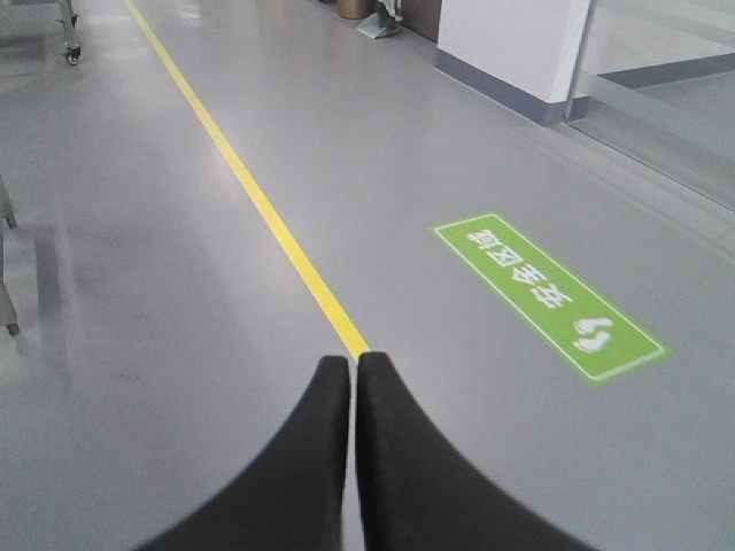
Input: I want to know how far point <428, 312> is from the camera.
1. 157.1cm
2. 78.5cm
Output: 1
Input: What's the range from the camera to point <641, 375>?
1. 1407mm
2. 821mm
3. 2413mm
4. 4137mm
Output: 1
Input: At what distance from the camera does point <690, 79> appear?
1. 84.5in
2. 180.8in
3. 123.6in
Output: 1
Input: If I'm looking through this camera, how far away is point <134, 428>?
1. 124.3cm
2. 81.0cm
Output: 1
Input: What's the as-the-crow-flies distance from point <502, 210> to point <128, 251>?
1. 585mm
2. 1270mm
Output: 2
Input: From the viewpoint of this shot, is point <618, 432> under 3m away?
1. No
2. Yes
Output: 2
